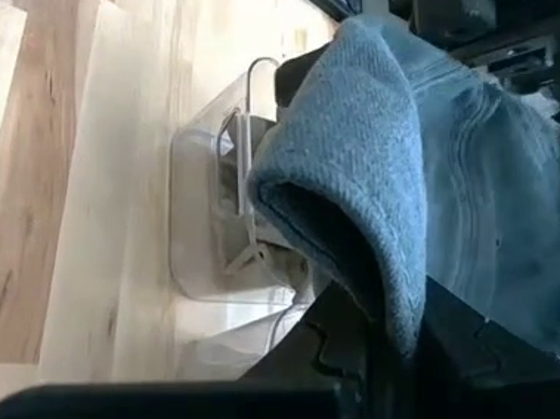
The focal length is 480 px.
The spot at pixel column 132, row 260 is less than 0.51 metres from camera, true? Format: JSON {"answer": true}
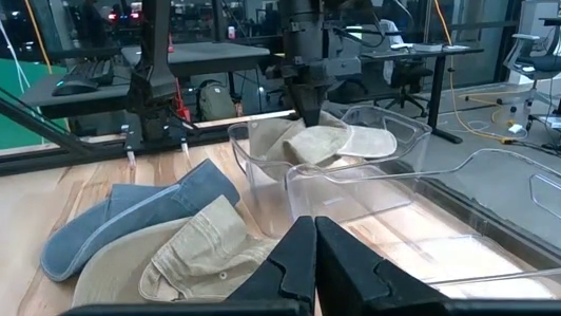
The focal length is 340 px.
The spot at pixel column 270, row 240 is less than 0.2 metres from camera, true? Format: JSON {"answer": false}
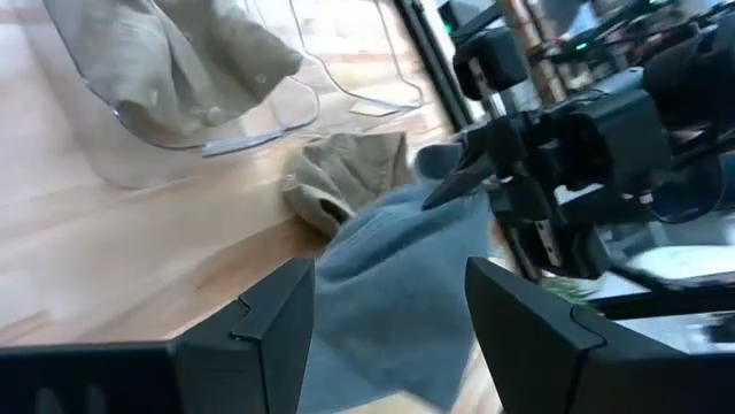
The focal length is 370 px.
The spot at pixel column 173, row 155 is less than 0.2 metres from camera, true? Format: JSON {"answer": false}
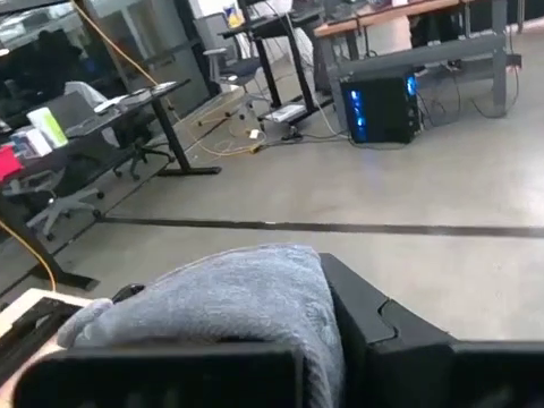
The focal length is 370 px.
The spot at pixel column 96, row 189 is less than 1 metre from camera, true? Format: JSON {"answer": false}
